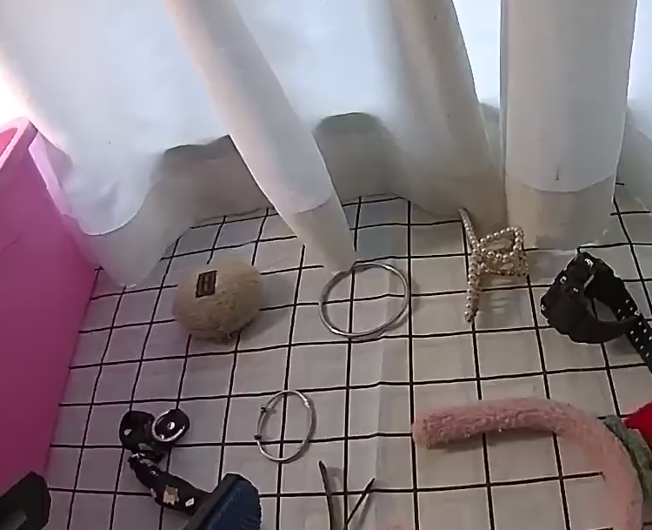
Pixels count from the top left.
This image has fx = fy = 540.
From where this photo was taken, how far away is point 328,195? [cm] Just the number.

40.8

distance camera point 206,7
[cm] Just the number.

29.1

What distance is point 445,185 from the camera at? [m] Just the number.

0.421

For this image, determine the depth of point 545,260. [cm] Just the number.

41.4

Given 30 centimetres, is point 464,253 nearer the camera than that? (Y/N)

N

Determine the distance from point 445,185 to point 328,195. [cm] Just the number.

9.5

